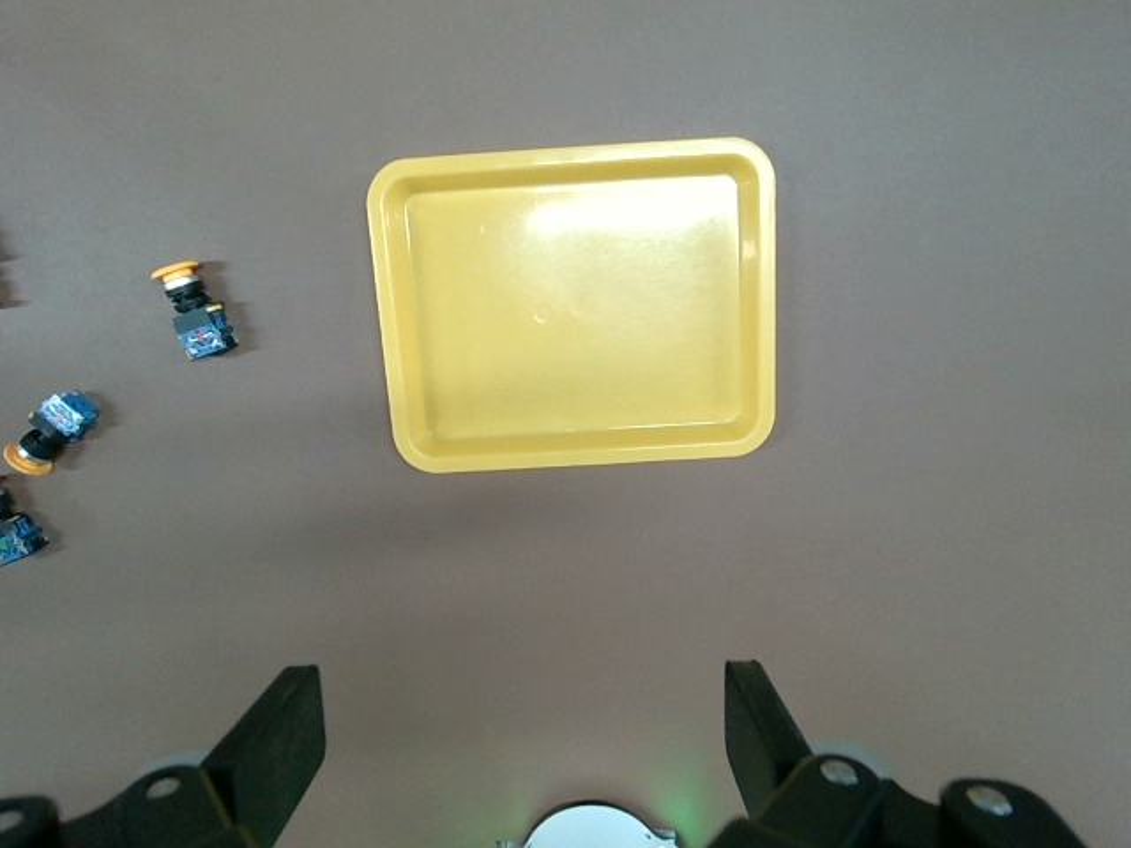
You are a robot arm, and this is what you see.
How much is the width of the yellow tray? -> 32.9 cm.
